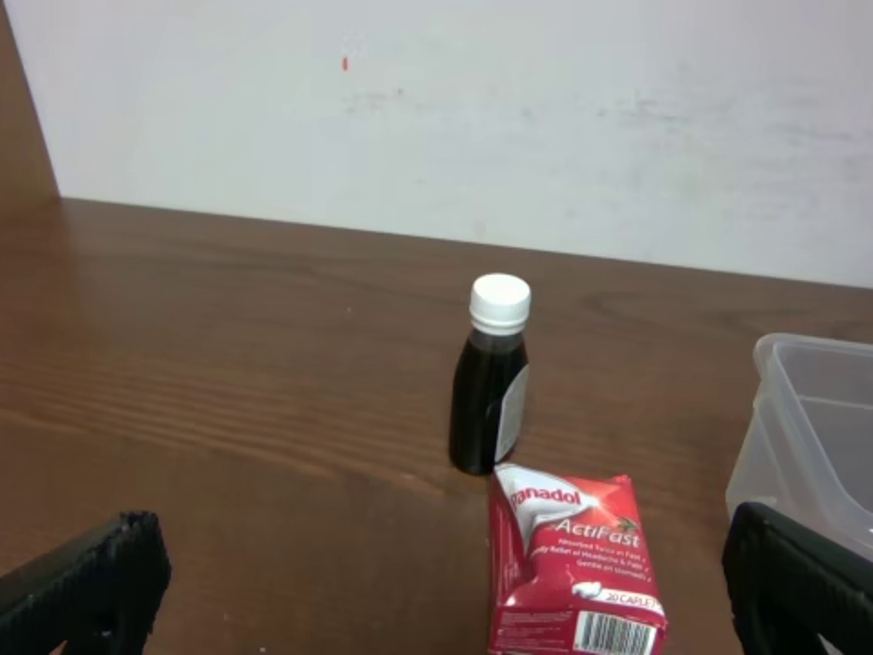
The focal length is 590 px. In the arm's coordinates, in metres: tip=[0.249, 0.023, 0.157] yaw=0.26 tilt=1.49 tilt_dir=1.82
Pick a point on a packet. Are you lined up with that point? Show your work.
Packet: pixel (575, 592)
Spot straight below the gripper: below the image
Gap right in the image: about 0.068 m
Gap up in the image: about 0.085 m
Image right, in the arm's axes = (cos(yaw), sin(yaw)) = (cos(0.26), sin(0.26)) = (0.966, 0.257)
Image up, in the arm's axes = (-sin(yaw), cos(yaw)) = (-0.257, 0.966)
Move = gap right * image right + gap up * image up = 0.068 * (0.966, 0.257) + 0.085 * (-0.257, 0.966) = (0.044, 0.100) m
New position = tip + move = (0.249, 0.023) + (0.044, 0.100) = (0.293, 0.123) m
Length of the move = sqrt(0.044^2 + 0.100^2) = 0.109 m
Lined up (within 0.02 m)? 0.109 >= 0.02, so no
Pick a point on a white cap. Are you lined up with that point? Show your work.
White cap: pixel (502, 293)
Spot straight below the gripper: below the image
Gap right in the image: about 0.040 m
Gap up in the image: about 0.197 m
Image right, in the arm's axes = (cos(yaw), sin(yaw)) = (cos(0.26), sin(0.26)) = (0.966, 0.257)
Image up, in the arm's axes = (-sin(yaw), cos(yaw)) = (-0.257, 0.966)
Move = gap right * image right + gap up * image up = 0.040 * (0.966, 0.257) + 0.197 * (-0.257, 0.966) = (-0.012, 0.201) m
New position = tip + move = (0.249, 0.023) + (-0.012, 0.201) = (0.237, 0.224) m
Length of the move = sqrt((-0.012)^2 + 0.201^2) = 0.201 m
Lined up (within 0.02 m)? 0.201 >= 0.02, so no
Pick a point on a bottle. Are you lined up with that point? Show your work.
Bottle: pixel (490, 382)
Spot straight below the gripper: below the image
Gap right in the image: about 0.038 m
Gap up in the image: about 0.187 m
Image right, in the arm's axes = (cos(yaw), sin(yaw)) = (cos(0.26), sin(0.26)) = (0.966, 0.257)
Image up, in the arm's axes = (-sin(yaw), cos(yaw)) = (-0.257, 0.966)
Move = gap right * image right + gap up * image up = 0.038 * (0.966, 0.257) + 0.187 * (-0.257, 0.966) = (-0.011, 0.190) m
New position = tip + move = (0.249, 0.023) + (-0.011, 0.190) = (0.238, 0.213) m
Length of the move = sqrt((-0.011)^2 + 0.190^2) = 0.190 m
Lined up (within 0.02 m)? 0.190 >= 0.02, so no
